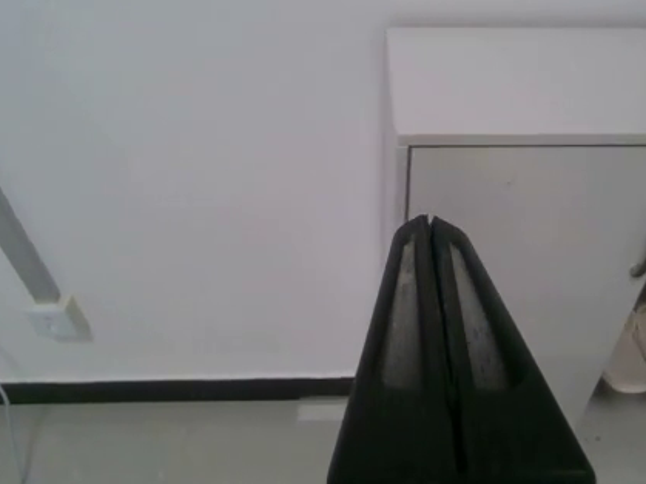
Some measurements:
Guess how far pixel column 318, row 196 is from the lens. Answer in a sentence. Answer: Pixel column 318, row 196 has a depth from the camera of 711 mm.
Please tell me the depth of pixel column 580, row 281 as seen from the camera. Answer in a sentence. Answer: Pixel column 580, row 281 has a depth from the camera of 428 mm.
Quick one: pixel column 136, row 13 nearer the lens than pixel column 73, row 205? Answer: yes
Using depth, how far is pixel column 136, row 13 from pixel column 73, row 205? Answer in a sentence. Answer: The real-world distance between pixel column 136, row 13 and pixel column 73, row 205 is approximately 295 mm.
Depth reading at pixel column 222, row 96? Answer in a sentence. Answer: In camera coordinates, pixel column 222, row 96 has a depth of 629 mm.
Which is the more distant of pixel column 59, row 309 and pixel column 307, row 108? Answer in a sentence. Answer: In this photo, of pixel column 59, row 309 and pixel column 307, row 108, the more distant one is pixel column 59, row 309.
Can you estimate how far pixel column 59, row 309 is from pixel column 222, row 96? Answer in a sentence. Answer: In the real scene, pixel column 222, row 96 and pixel column 59, row 309 are separated by 468 mm, point to point.
